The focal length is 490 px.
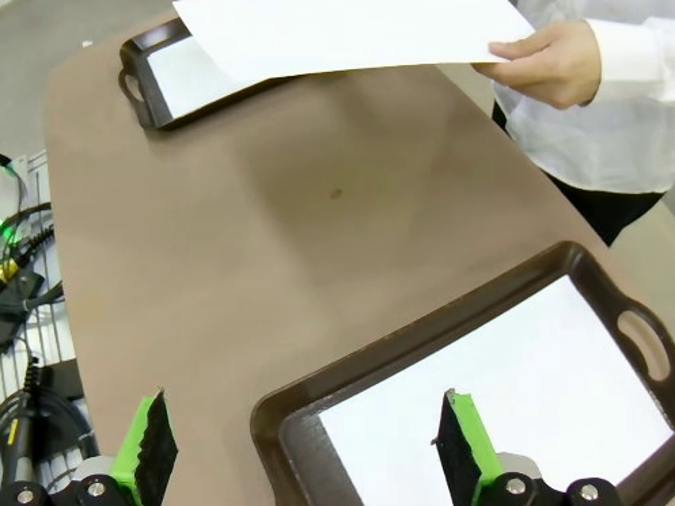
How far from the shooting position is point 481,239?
0.532m

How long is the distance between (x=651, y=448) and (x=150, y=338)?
0.538 metres

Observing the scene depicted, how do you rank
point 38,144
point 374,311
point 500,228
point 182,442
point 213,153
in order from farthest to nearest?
point 38,144 > point 213,153 > point 500,228 > point 374,311 > point 182,442

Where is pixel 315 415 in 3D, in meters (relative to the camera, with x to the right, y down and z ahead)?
(-0.019, 0.153, 0.443)

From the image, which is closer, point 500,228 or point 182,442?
point 182,442

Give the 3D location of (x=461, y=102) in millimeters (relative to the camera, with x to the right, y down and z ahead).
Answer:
(174, -209, 647)

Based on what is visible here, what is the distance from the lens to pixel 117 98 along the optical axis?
732 millimetres

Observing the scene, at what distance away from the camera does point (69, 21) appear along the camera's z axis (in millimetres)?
2632

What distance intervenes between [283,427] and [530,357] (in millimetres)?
249

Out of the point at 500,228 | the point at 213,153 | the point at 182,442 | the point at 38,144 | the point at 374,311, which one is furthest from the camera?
the point at 38,144

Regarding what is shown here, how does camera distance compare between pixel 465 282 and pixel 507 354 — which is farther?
pixel 465 282

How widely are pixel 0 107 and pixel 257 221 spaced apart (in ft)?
8.495

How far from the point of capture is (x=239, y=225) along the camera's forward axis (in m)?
0.569

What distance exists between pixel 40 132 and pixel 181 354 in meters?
2.148

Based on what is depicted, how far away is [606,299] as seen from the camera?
1.519 ft

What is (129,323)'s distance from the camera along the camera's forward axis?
515mm

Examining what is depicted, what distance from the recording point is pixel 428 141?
61.3 centimetres

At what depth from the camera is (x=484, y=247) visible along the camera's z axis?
527 mm

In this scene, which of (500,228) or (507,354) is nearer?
(507,354)

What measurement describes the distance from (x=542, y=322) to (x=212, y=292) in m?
0.354

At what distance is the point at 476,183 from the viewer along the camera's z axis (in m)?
0.572

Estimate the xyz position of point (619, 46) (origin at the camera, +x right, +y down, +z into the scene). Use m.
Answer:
(0.258, -0.184, 0.363)

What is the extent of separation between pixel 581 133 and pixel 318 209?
0.392 m
